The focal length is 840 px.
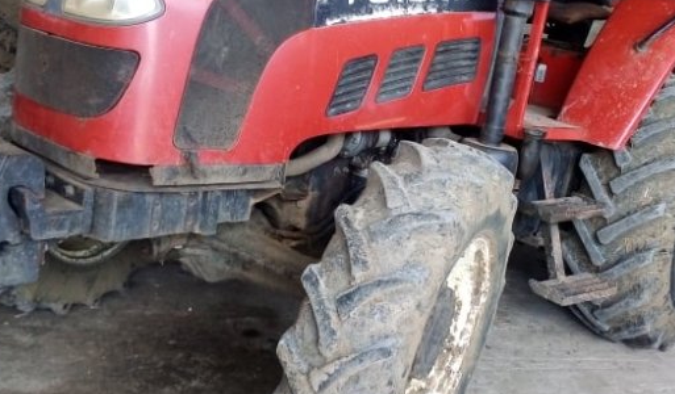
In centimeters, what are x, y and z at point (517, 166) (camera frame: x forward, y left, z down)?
(269, -59, -10)

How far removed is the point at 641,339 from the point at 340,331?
5.81 feet

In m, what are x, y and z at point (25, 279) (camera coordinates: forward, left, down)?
(1.79, 0.64, 0.17)

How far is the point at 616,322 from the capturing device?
2972 mm

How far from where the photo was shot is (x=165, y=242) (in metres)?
2.35

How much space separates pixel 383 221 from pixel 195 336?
130 centimetres

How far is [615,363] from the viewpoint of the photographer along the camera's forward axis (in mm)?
3049

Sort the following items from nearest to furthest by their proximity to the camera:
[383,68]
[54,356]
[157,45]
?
[157,45]
[383,68]
[54,356]

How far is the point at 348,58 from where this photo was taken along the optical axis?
80.0 inches

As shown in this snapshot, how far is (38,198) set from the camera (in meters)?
1.76

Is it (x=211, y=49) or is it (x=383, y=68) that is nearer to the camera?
(x=211, y=49)

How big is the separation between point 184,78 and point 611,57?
1.64 m

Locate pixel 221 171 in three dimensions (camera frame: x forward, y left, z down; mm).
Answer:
(1878, 255, -57)

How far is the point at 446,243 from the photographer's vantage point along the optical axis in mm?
1817

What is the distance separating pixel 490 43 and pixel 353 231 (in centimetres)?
94

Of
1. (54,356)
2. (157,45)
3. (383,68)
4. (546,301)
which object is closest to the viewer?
(157,45)

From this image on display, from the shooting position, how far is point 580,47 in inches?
135

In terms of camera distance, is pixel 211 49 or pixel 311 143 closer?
pixel 211 49

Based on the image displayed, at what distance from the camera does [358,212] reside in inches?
71.0

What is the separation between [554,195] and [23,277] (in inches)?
71.9

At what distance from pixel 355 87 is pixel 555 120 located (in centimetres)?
96

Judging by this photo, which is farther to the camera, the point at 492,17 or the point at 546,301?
the point at 546,301

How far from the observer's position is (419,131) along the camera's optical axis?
2505mm
